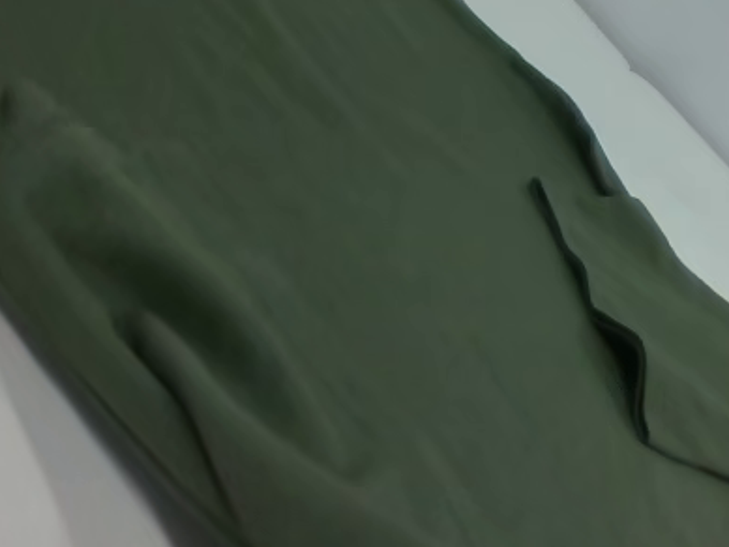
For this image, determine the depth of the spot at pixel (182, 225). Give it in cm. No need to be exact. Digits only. 34
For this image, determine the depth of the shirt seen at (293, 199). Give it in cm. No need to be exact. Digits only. 41
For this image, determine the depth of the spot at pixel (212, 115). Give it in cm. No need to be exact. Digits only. 41
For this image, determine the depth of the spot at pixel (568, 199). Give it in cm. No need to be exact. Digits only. 60
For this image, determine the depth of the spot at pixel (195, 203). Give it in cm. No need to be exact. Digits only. 36
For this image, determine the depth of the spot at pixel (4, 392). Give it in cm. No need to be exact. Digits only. 26
